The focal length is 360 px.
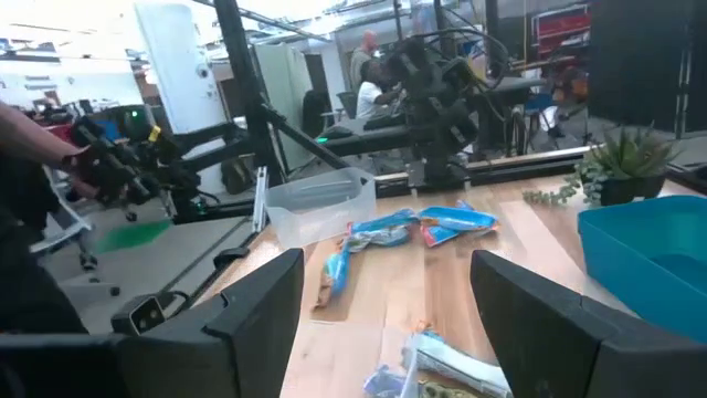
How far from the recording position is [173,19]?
3.589 m

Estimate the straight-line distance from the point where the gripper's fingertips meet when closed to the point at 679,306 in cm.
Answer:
28.9

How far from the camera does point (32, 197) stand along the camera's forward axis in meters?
2.203

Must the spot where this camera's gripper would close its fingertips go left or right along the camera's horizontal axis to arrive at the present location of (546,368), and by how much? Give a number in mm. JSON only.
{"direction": "right", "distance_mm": 28}

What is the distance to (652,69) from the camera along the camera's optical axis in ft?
11.293

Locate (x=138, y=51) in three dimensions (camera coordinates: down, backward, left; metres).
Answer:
(-1.856, -4.395, 2.671)

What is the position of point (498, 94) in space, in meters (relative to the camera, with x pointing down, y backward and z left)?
(-0.349, -1.165, -0.469)

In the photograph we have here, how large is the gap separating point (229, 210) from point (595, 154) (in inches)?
29.26

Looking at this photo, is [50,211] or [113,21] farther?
[113,21]

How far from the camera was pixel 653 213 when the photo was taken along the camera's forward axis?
1.273 feet

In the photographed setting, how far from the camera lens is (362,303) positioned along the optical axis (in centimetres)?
42.6

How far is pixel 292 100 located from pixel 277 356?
13.832 feet

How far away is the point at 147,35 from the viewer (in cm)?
343.4

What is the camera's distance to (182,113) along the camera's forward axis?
12.183 feet

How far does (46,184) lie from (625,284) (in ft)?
9.669

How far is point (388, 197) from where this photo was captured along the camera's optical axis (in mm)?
772

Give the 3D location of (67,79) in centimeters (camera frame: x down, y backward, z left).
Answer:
(-139.6, -404.6, 326.7)

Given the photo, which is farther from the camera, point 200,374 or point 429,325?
point 429,325

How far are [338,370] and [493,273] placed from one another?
28.2cm

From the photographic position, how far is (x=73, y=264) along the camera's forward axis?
10.284 ft

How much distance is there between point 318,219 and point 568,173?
1.633ft

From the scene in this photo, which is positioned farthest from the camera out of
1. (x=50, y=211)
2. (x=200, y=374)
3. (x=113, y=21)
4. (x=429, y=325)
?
(x=113, y=21)

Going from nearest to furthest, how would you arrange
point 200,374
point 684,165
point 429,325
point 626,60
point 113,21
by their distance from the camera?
point 200,374 < point 429,325 < point 684,165 < point 626,60 < point 113,21

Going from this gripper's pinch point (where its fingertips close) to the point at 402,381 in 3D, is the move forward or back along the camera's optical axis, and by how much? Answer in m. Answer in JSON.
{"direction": "forward", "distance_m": 0.170}

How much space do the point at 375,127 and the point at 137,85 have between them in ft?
14.535

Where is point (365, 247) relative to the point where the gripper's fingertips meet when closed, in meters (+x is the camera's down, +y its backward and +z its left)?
(0.053, -0.457, -0.006)

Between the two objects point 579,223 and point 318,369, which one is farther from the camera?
point 579,223
